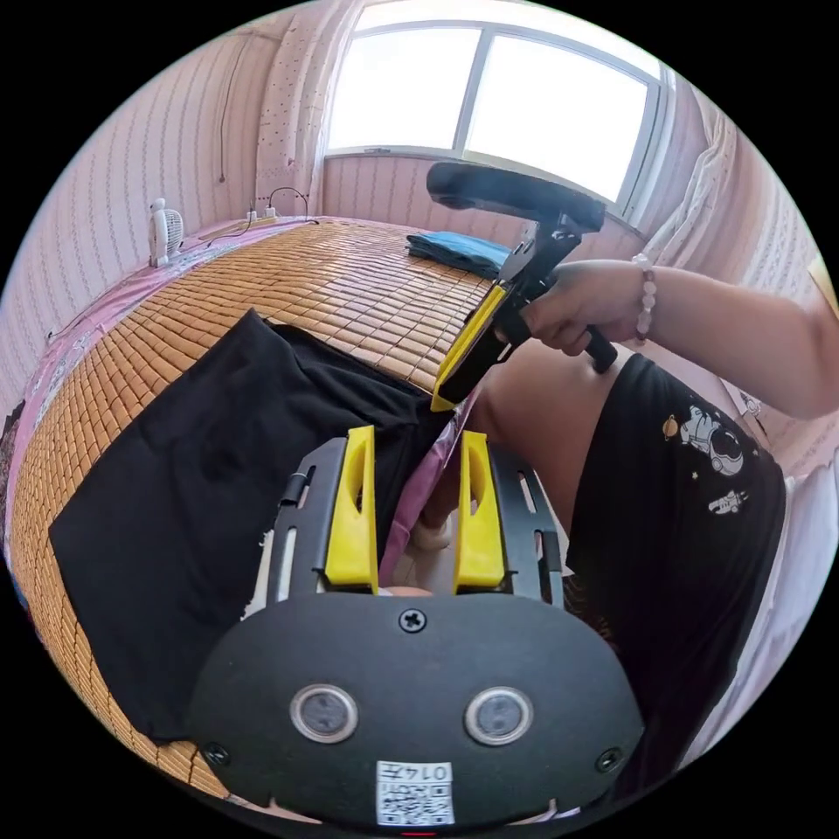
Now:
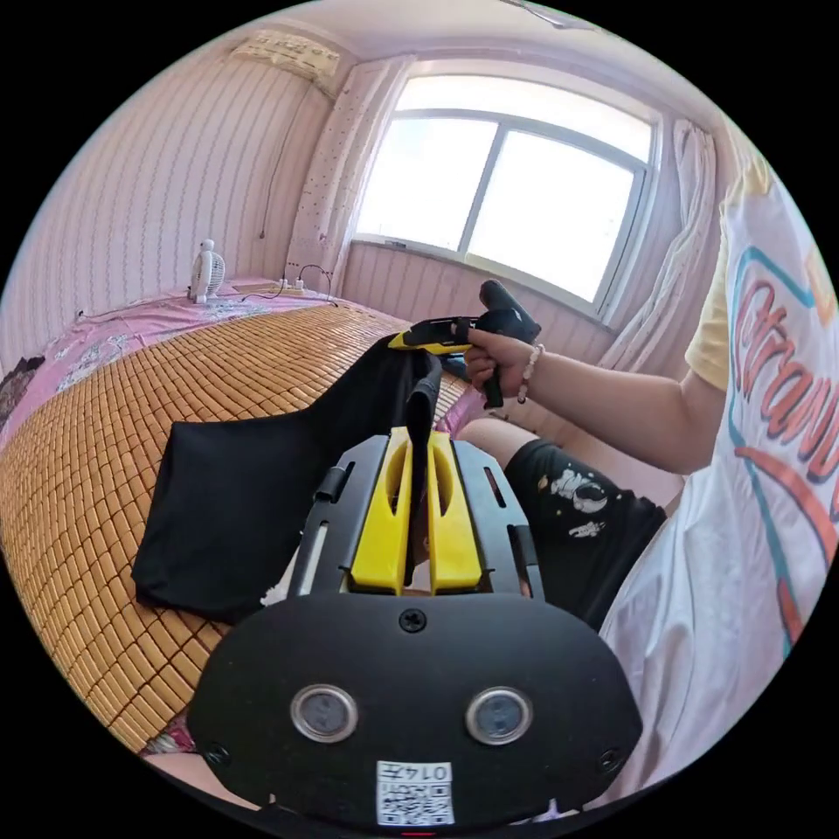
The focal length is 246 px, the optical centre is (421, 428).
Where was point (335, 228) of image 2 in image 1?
[303, 148]
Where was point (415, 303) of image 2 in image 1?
[410, 206]
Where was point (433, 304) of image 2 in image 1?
[432, 204]
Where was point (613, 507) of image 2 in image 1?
[749, 468]
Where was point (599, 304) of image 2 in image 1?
[624, 206]
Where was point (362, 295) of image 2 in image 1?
[346, 208]
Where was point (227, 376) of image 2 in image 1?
[186, 329]
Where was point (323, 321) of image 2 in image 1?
[303, 239]
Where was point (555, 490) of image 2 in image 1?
[687, 439]
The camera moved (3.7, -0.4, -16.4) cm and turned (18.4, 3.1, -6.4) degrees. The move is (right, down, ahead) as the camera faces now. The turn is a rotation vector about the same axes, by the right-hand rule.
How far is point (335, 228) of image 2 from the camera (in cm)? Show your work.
In image 1: (303, 148)
Lens distortion: too large to triangulate
Depth by eye ≈ 167.8 cm
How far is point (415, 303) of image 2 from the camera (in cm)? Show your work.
In image 1: (410, 206)
Lens distortion: too large to triangulate
Depth by eye ≈ 198.9 cm
